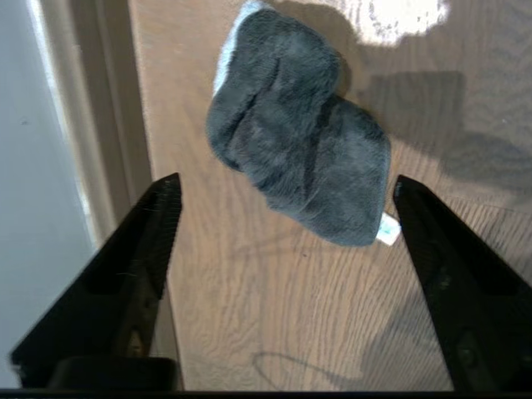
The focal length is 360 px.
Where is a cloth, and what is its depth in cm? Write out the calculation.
Location: (296, 132)
Edge pixels: (266, 197), (339, 68)
Span in pixels = √((339 - 266)² + (197 - 68)²) = 148 px
True span ≈ 8.1 cm
Depth = focal length · true span / span in pixels = 360 · 8.1 / 148 = 19.7 cm
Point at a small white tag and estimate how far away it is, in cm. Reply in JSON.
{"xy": [388, 229], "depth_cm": 28.2}
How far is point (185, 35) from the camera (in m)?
0.26
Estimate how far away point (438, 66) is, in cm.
21.2
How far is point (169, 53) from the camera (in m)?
0.27
